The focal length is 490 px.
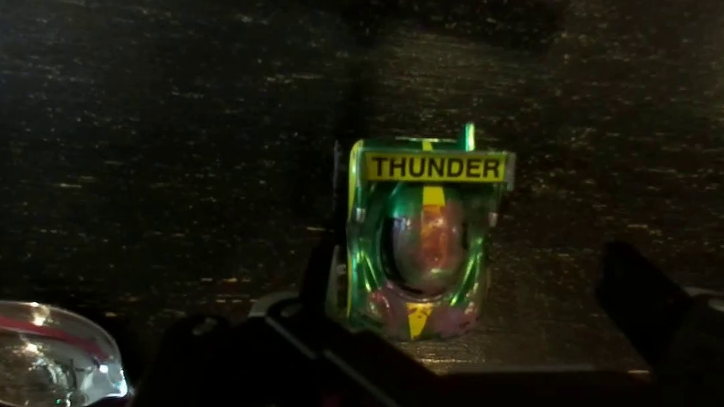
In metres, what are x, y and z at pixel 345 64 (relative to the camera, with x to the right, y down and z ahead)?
(-0.007, -0.056, 0.197)

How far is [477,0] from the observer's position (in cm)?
19.7

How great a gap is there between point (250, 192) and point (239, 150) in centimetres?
1.7

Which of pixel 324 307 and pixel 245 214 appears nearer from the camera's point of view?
pixel 324 307

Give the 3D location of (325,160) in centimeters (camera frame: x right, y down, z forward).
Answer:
(-1.5, -1.8, 20.1)

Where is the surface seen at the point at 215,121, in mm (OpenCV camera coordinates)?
(-58, -33, 197)

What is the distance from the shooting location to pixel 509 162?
0.157 meters

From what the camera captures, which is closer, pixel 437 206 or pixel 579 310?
pixel 437 206

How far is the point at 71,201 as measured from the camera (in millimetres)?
198

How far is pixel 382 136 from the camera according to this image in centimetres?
20.1

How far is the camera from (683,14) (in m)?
0.202

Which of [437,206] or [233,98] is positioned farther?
[233,98]

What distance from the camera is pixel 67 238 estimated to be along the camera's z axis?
0.200 m

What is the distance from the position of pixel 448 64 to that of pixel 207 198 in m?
0.112

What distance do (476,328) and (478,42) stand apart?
0.122 m

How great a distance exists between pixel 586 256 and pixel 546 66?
0.276 ft

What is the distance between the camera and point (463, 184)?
0.540ft

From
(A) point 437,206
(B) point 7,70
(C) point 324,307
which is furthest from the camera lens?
(B) point 7,70

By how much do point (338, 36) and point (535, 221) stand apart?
0.113 metres

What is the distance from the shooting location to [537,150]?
0.205 m

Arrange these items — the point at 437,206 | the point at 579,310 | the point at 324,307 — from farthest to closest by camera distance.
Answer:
the point at 579,310 → the point at 437,206 → the point at 324,307

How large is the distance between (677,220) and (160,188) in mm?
222

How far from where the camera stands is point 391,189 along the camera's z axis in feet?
0.550
